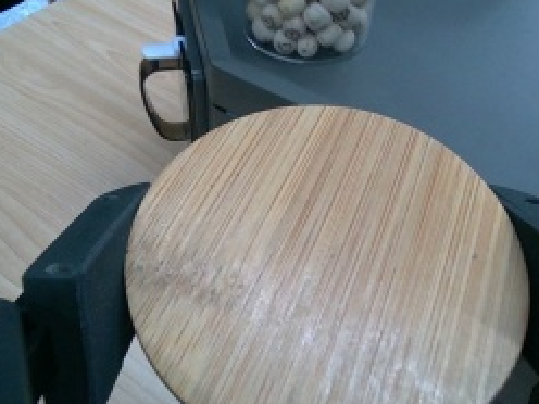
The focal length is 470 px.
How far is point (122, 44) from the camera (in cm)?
43.3
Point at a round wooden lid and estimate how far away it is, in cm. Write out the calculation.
Pixel: (327, 276)
Opposite edges: (127, 275), (524, 275)
Apparent size = 524 − 127 = 397 px
True size ≈ 5.6 cm
Depth = focal length × true size / apparent size = 470 × 5.6 / 397 = 6.6 cm
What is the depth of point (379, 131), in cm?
8.2
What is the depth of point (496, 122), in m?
0.205
